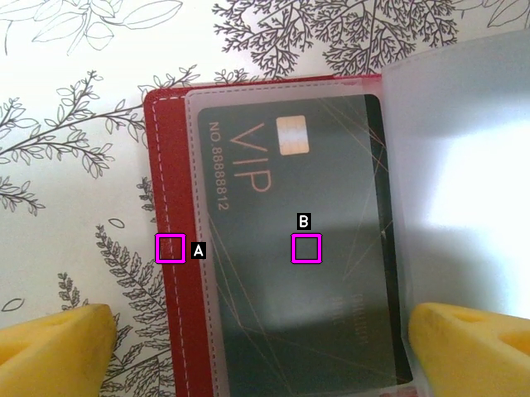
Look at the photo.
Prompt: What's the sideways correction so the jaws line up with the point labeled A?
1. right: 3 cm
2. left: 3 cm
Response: 2

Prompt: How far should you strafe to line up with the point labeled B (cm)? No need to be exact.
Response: right: 1 cm

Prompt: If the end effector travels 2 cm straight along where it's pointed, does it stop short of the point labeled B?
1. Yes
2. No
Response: 2

